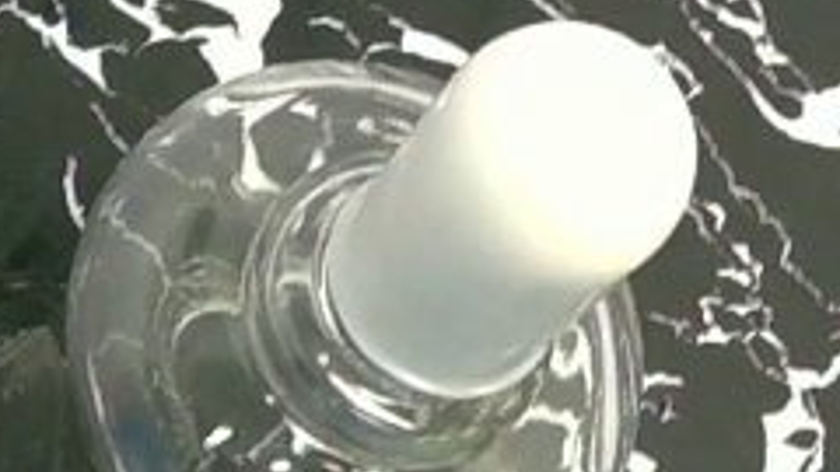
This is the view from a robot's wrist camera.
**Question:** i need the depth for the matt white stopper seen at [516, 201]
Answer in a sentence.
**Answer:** The matt white stopper seen at [516, 201] sits 5.0 inches from the camera.

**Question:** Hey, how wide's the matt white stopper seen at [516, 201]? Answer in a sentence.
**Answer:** The matt white stopper seen at [516, 201] is approximately 1.0 inches in width.

